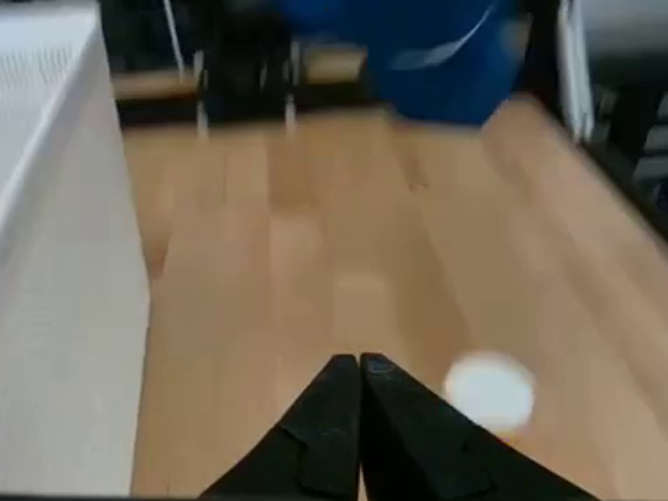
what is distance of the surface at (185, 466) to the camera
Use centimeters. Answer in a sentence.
From the viewpoint of this photo, the surface at (185, 466) is 34.4 centimeters away.

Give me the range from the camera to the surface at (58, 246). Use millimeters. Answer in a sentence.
Measured from the camera, the surface at (58, 246) is 228 millimeters away.

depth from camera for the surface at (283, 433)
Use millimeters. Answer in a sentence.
In camera coordinates, the surface at (283, 433) has a depth of 72 millimeters.

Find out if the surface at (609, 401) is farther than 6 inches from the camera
Yes

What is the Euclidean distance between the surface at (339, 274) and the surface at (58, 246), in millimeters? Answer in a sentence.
Between the surface at (339, 274) and the surface at (58, 246), the distance is 287 millimeters.

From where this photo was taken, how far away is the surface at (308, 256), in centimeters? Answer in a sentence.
The surface at (308, 256) sits 51.1 centimeters from the camera.

